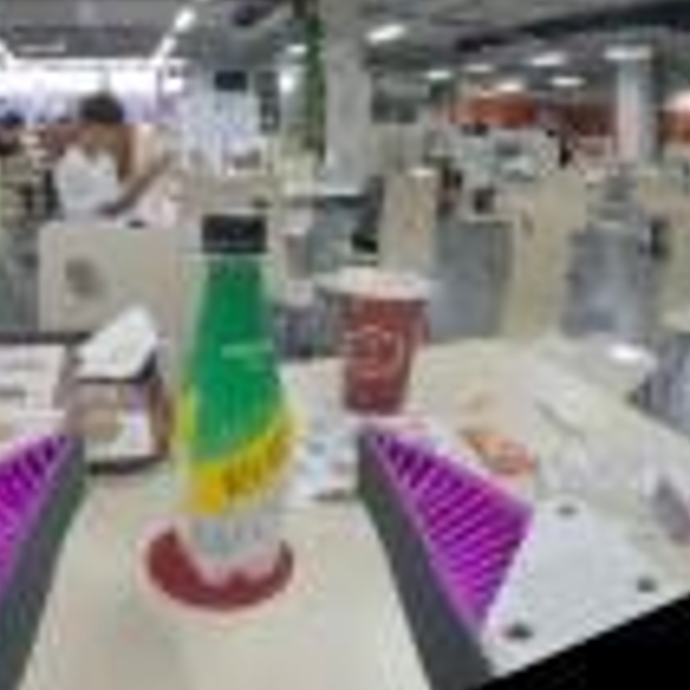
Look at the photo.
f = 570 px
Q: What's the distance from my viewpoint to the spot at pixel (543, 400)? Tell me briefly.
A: 55.6 cm from the camera.
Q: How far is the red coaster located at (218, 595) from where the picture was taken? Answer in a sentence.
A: The camera is 28.6 cm from the red coaster located at (218, 595).
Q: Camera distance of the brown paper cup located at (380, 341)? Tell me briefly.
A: Approximately 49.8 cm.
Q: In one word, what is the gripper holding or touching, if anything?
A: Nothing
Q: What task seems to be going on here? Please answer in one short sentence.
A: The gripper seems to be placing a bottle on a red coaster or about to pick it up.
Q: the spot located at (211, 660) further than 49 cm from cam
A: No.
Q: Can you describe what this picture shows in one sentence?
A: A gripper with purple ribbed fingers is open around a green and yellow labelled bottle on a red coaster, on a table with a reddish-brown cup, a tray and wrappers in a large cafeteria-like room.
